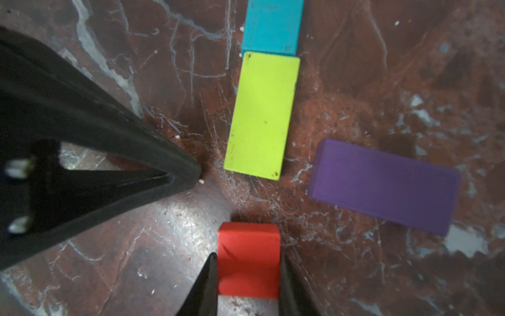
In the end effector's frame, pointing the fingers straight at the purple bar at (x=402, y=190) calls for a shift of 7.2 centimeters right and 3.9 centimeters up.
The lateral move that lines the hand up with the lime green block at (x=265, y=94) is 0.9 centimeters right.
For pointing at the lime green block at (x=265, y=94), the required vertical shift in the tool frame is up.
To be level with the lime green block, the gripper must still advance 3.3 centimeters.
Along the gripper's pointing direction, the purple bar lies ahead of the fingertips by 0.6 centimeters.
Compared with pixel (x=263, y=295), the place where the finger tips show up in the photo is higher.
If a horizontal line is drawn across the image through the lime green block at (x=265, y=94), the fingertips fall below it.
